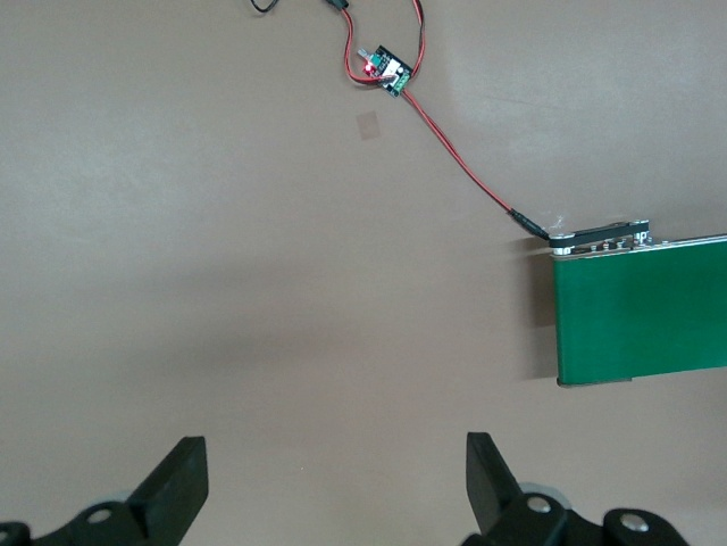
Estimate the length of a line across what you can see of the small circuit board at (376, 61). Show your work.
Actual size ≈ 6.4 cm
Edges: (361, 49), (404, 84)
Apparent size = sqrt((404 - 361)^2 + (84 - 49)^2) = 55 px
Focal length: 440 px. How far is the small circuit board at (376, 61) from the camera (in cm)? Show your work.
Depth = focal length * actual size / apparent size = 440 * 6.4 / 55 = 51.2 cm
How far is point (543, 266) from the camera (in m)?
0.552
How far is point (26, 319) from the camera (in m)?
0.584
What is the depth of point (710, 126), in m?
0.511
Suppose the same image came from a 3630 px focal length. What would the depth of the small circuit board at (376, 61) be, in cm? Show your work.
Depth = focal length * actual size / apparent size = 3630 * 6.4 / 55 = 422.4 cm
